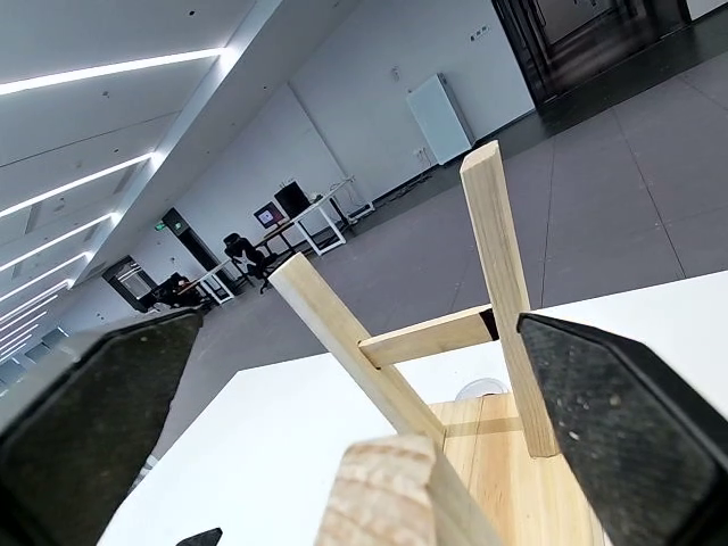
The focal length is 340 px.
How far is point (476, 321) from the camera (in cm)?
22.8
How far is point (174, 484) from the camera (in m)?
0.592
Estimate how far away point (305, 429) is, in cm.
50.1
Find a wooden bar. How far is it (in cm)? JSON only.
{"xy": [463, 329], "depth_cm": 23.3}
